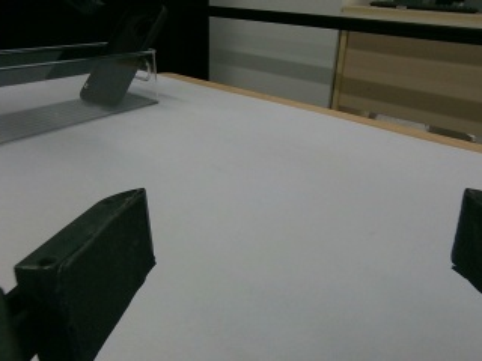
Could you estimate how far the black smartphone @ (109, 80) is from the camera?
Looks like 40.4 centimeters.

